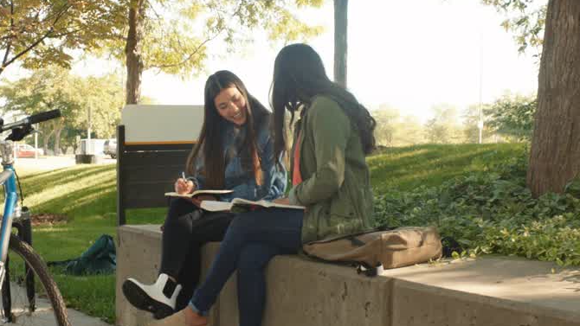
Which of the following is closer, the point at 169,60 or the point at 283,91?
the point at 283,91

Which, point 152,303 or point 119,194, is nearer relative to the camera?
point 152,303

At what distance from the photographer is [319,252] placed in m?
4.40

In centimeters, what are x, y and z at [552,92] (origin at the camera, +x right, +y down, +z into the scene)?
(189, -50, 666)

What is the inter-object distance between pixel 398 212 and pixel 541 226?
1578mm

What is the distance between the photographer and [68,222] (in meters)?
15.1

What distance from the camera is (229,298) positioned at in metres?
5.15

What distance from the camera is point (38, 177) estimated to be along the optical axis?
25.7 metres

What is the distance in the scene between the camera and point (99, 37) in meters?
15.2

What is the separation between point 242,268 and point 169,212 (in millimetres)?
959

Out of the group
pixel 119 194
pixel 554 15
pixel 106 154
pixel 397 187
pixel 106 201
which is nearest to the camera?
pixel 554 15

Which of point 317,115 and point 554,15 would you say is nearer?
point 317,115

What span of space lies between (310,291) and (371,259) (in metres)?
0.41

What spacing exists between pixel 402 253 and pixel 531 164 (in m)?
2.85

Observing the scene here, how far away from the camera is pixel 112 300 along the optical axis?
712 cm

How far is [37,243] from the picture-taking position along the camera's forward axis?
11.5 m

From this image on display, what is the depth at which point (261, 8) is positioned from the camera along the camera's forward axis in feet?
64.2

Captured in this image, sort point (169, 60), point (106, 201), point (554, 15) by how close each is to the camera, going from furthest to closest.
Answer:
point (169, 60) → point (106, 201) → point (554, 15)

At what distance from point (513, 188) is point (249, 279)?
9.30 feet

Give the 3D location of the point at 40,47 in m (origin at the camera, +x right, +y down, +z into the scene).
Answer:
(-4.18, -1.93, 15.05)

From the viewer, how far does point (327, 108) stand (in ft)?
14.9

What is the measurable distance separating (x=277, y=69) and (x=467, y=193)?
2.70m

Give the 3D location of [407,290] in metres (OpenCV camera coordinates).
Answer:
(0.50, 0.54, 3.86)
